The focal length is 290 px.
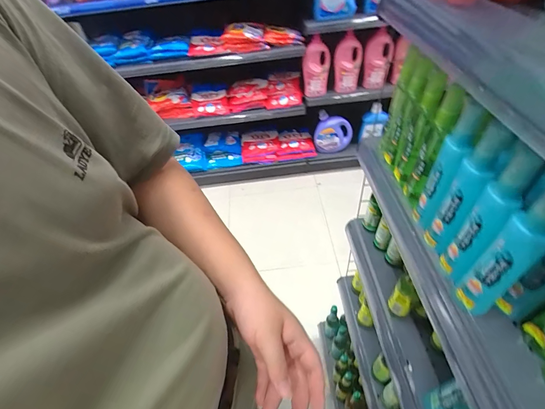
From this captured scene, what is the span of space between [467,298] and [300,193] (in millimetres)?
1636

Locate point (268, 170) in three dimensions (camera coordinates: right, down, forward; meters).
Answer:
(-0.028, -0.226, 1.923)

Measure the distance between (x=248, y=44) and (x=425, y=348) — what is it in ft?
4.506

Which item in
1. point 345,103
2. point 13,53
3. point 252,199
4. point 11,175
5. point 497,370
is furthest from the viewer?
point 252,199

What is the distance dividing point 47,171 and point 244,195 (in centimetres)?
180.5

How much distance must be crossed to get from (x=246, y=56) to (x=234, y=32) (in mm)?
124

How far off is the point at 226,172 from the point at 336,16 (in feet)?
3.426

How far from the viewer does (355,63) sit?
152.9 centimetres

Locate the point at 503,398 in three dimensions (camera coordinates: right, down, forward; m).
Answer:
(0.217, 0.182, 0.272)

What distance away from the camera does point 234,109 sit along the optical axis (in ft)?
5.431

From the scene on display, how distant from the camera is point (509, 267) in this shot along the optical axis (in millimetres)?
255

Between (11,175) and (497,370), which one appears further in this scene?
(497,370)

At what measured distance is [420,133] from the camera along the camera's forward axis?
399 millimetres

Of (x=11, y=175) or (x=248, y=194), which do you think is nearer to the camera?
(x=11, y=175)

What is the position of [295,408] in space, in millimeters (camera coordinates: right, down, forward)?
(24, 215, 305)

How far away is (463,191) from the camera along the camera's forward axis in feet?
0.980

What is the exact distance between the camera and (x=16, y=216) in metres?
0.155

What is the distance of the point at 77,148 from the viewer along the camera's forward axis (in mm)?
202

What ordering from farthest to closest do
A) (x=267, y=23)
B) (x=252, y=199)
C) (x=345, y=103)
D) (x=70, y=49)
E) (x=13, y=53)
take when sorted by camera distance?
1. (x=252, y=199)
2. (x=345, y=103)
3. (x=267, y=23)
4. (x=70, y=49)
5. (x=13, y=53)

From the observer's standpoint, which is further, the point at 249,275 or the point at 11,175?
the point at 249,275

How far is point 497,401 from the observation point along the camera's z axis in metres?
0.274

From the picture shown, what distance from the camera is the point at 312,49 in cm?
142.8

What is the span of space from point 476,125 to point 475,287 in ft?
0.522
